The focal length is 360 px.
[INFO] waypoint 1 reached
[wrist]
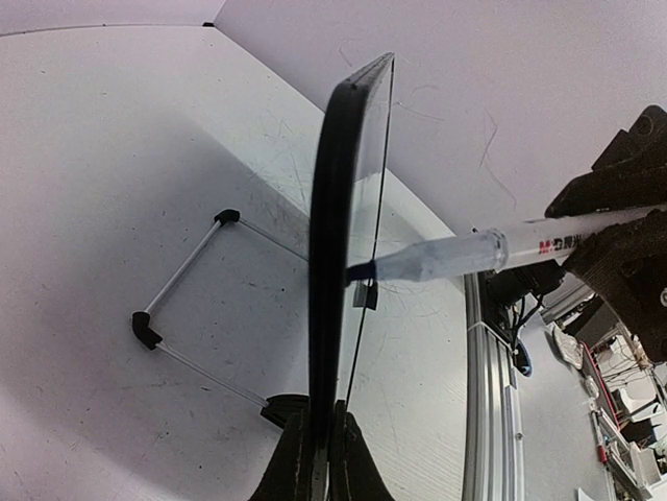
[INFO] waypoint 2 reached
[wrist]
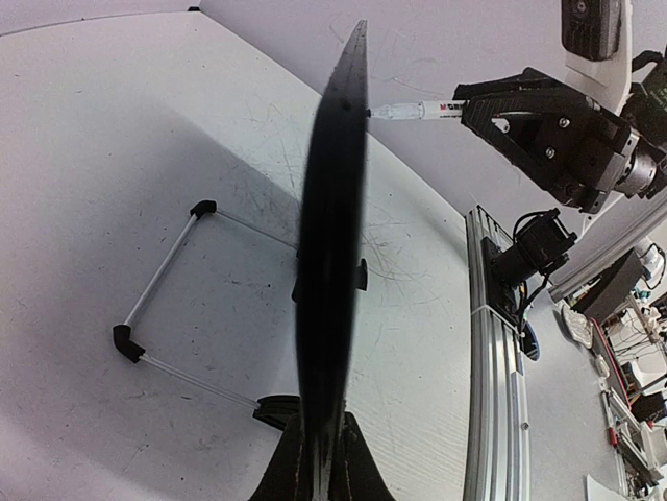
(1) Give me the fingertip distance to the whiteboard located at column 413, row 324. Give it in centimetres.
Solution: 30.3 centimeters
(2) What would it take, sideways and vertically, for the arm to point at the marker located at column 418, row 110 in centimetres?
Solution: 5.0 centimeters right / 7.6 centimeters up
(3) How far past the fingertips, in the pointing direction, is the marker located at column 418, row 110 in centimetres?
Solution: 13.2 centimeters
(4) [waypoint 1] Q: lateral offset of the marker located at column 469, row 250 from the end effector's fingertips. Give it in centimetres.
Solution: 2.9 centimeters right
